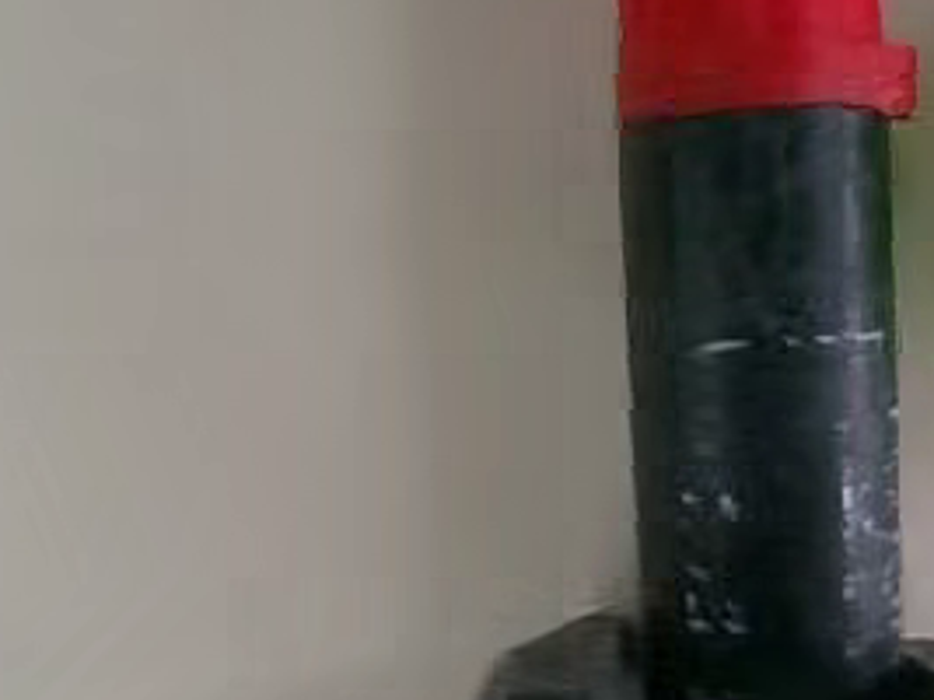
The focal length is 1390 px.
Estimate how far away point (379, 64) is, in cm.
9.6
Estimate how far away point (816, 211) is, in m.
0.087
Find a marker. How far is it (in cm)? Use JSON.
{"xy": [764, 82], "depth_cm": 8.5}
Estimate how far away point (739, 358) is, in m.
0.088
